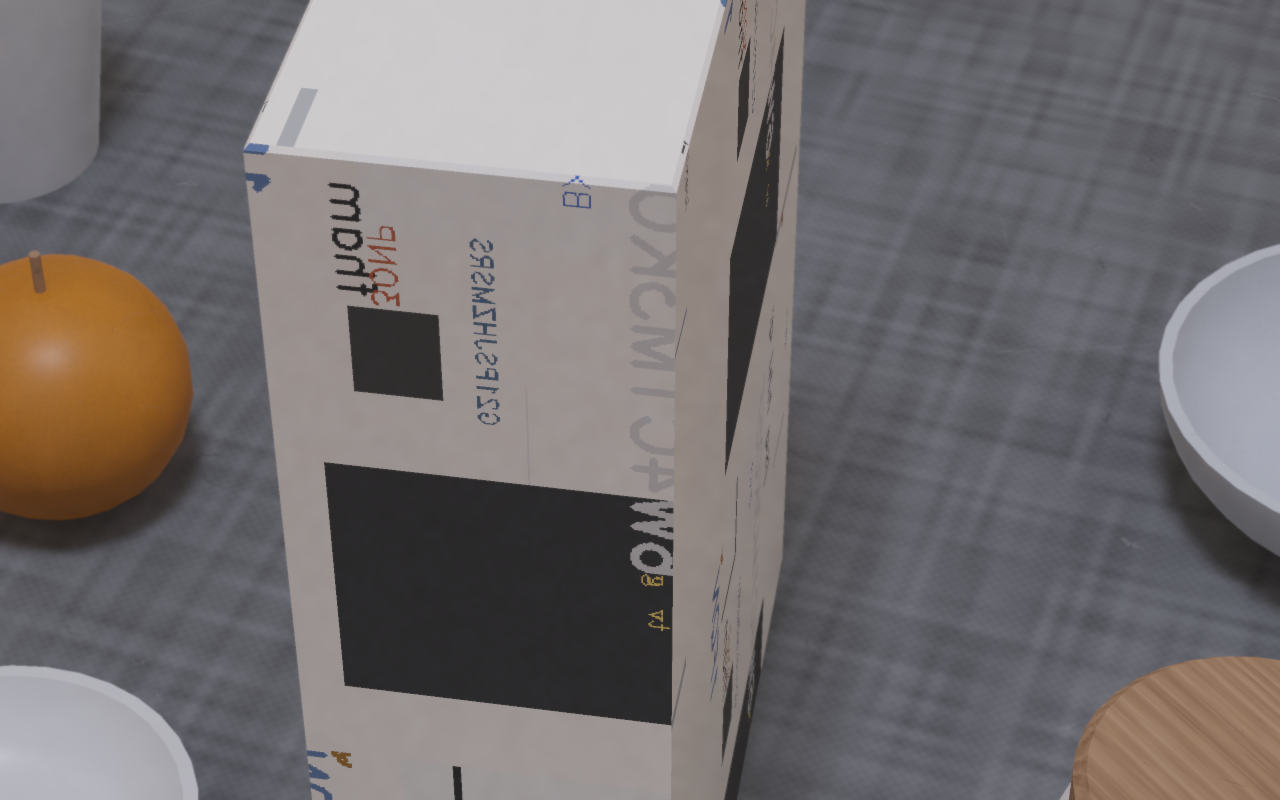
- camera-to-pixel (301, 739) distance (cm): 65
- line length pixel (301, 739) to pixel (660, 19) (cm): 25
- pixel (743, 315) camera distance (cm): 53
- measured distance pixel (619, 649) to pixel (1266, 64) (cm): 42
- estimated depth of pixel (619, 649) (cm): 48
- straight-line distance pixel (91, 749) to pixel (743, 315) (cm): 19
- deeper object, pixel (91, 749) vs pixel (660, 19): pixel (91, 749)
